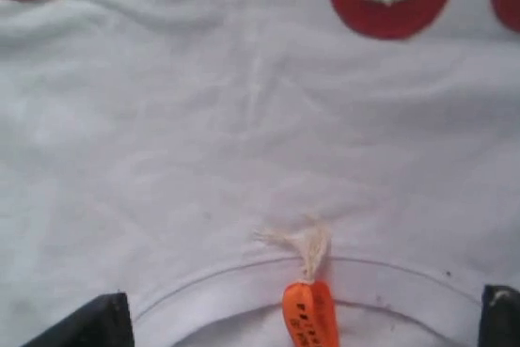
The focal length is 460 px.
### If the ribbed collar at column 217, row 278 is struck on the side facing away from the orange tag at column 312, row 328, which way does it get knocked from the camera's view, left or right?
right

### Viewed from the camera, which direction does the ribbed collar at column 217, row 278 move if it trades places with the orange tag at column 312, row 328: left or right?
right

